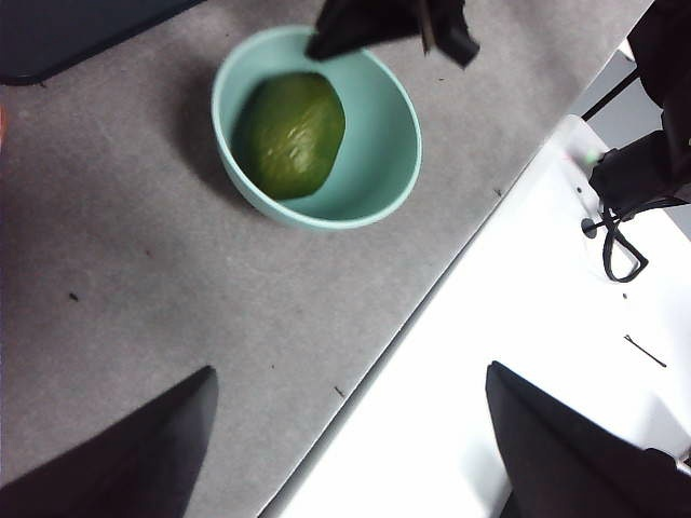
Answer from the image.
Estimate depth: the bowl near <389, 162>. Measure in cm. The camera is 31.4 centimetres from the bowl near <389, 162>.
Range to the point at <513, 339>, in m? Close to 0.382 metres.
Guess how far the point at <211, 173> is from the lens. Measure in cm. 30.6 centimetres, roughly.
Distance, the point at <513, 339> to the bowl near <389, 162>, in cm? Best guess: 17.4 centimetres.
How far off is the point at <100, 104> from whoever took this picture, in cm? 28.7 centimetres from the camera.
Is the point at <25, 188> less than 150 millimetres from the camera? no
